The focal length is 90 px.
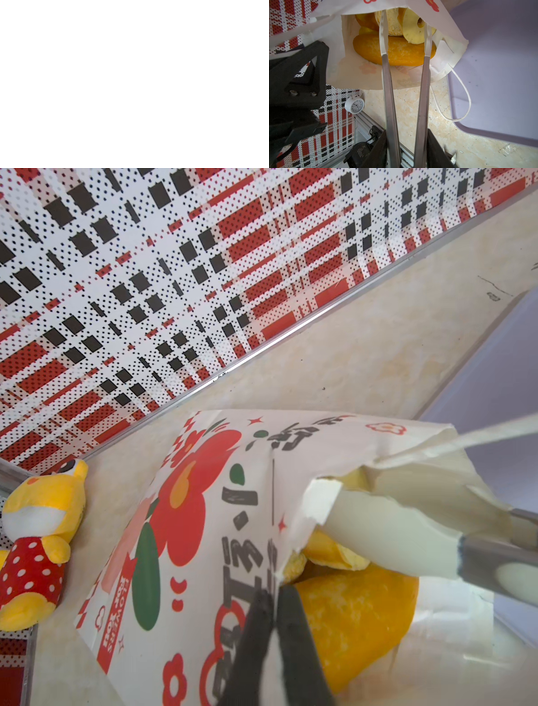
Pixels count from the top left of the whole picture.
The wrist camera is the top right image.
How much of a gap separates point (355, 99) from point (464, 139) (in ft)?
1.54

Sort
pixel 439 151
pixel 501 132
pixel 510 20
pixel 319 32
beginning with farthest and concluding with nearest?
pixel 501 132 > pixel 510 20 > pixel 319 32 > pixel 439 151

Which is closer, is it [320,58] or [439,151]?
[439,151]

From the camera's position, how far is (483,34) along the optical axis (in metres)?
0.19

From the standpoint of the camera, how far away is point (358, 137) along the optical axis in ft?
2.02

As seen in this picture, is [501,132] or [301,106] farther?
[501,132]

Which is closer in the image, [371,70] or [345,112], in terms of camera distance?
[371,70]

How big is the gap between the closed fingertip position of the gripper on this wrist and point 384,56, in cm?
8.3

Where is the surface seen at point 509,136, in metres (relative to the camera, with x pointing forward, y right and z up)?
(0.180, 0.199, -0.097)

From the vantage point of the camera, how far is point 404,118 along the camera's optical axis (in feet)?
1.15

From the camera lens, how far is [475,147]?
0.22 meters

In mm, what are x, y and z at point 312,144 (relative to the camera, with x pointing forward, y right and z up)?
(478, -475, -295)

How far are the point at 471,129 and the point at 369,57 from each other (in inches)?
10.99

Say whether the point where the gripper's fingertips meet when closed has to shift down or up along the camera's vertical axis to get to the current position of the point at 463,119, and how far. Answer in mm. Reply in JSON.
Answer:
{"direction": "down", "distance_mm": 34}

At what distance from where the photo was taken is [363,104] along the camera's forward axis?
518 millimetres

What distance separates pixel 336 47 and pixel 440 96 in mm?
245

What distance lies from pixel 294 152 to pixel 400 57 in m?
0.65

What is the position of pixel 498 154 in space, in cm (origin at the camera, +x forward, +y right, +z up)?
(19.2, 19.1, -14.0)

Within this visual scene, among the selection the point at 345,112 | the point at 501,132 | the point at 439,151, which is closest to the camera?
the point at 439,151

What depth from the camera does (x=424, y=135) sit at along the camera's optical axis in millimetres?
76

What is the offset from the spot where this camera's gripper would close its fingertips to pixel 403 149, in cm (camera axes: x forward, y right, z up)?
(26.9, -0.7, -19.2)

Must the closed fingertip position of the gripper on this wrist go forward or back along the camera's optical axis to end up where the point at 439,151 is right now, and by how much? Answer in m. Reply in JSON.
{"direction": "back", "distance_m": 0.029}

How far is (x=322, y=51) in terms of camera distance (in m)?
0.12

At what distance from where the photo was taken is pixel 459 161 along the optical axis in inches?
9.49

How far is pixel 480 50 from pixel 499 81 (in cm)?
6.7

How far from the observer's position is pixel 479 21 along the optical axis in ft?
0.63

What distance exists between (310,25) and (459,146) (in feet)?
1.14
